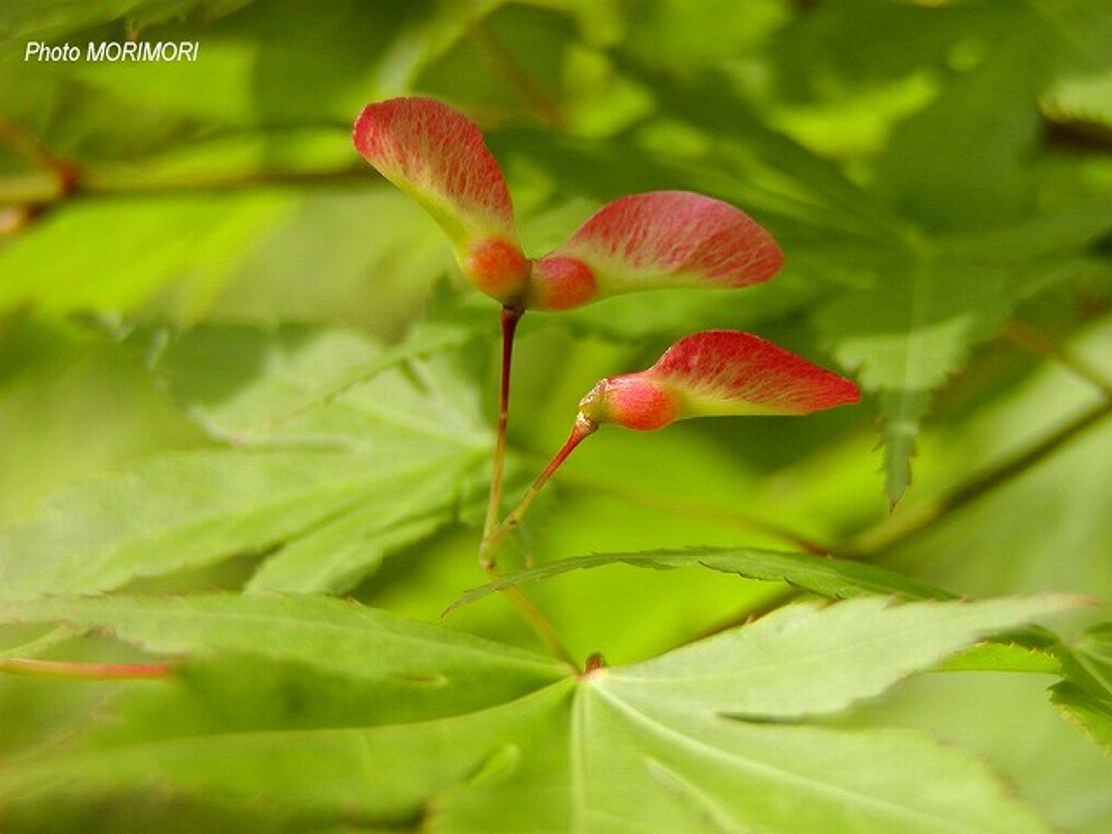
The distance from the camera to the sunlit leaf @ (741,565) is 0.11 metres.
